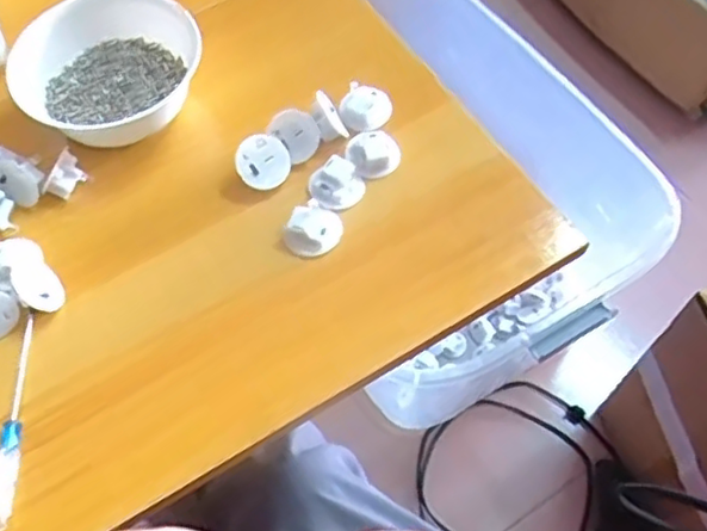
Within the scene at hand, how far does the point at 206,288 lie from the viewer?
43.9 centimetres

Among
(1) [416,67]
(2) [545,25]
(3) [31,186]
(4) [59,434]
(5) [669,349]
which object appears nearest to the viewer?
(4) [59,434]

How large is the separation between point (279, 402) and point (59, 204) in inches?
7.27

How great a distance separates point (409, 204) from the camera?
454 mm

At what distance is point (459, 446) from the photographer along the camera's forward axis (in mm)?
865

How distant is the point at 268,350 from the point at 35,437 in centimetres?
13.1

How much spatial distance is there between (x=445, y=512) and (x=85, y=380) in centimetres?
53.5

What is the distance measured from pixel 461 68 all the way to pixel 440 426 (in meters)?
0.416

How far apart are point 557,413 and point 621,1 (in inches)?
21.51

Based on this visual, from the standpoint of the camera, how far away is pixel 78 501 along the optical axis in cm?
37.9

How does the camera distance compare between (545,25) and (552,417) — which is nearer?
(552,417)

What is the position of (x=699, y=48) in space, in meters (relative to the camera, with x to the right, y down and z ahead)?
(0.429, -0.270, 0.951)

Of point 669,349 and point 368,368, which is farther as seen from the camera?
point 669,349

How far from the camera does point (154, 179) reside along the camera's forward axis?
46.7 centimetres

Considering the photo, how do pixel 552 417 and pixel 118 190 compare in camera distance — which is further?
pixel 552 417

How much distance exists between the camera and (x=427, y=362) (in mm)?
916

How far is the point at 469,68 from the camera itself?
2.889 ft

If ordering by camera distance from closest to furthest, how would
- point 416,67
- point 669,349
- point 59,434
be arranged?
point 59,434 < point 416,67 < point 669,349

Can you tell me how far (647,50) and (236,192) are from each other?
777 millimetres

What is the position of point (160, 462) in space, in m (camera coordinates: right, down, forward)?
(-0.102, 0.103, 0.397)

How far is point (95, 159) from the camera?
0.474 meters

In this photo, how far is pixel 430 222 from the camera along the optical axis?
1.469 feet

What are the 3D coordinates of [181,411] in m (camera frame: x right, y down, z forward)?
(-0.094, 0.079, 0.412)
